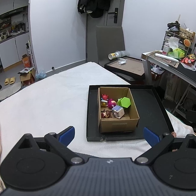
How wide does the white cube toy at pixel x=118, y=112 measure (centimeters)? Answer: 5.3 centimeters
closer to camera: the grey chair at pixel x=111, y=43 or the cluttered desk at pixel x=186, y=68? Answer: the cluttered desk
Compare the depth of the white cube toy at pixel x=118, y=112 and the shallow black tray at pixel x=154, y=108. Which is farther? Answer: the shallow black tray
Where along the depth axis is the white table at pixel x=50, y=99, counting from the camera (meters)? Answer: 0.594 meters
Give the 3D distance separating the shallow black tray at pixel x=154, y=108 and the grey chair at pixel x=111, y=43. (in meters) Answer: 0.829 meters
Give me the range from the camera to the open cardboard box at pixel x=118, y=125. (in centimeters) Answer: 42.2 centimeters
